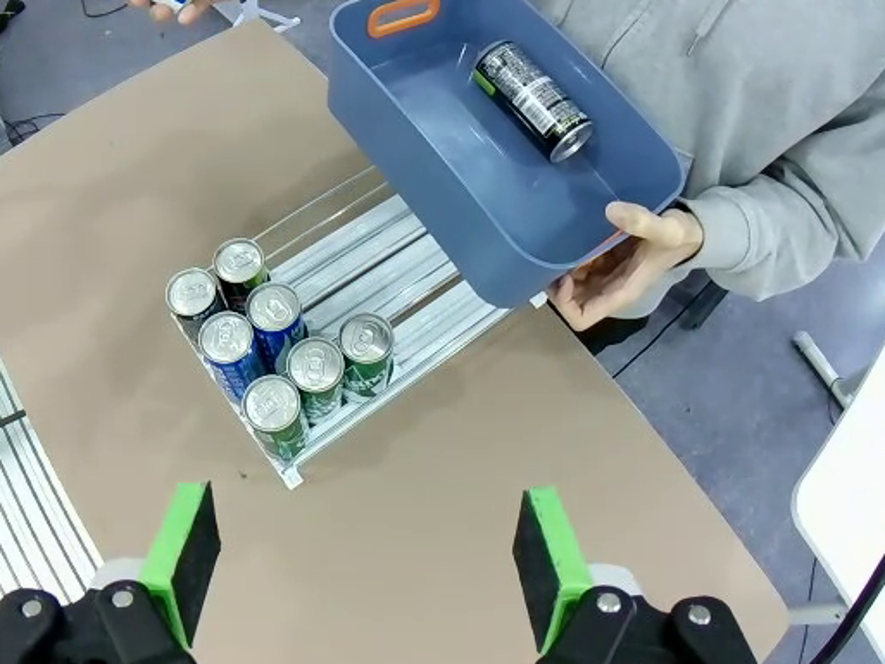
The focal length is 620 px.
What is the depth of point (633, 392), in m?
1.63
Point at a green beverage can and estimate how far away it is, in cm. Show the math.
Position in the image: (316, 364)
Edges: (297, 387), (343, 368)
Size in pixels = √((343 − 297)² + (387 − 368)²) = 50 px
Actual size ≈ 4.5 cm
Depth = focal length × actual size ÷ size in pixels = 620 × 4.5 ÷ 50 = 55.8 cm
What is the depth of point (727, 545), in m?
0.62
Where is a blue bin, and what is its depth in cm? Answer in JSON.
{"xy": [413, 31], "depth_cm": 53.2}
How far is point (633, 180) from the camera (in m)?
0.50
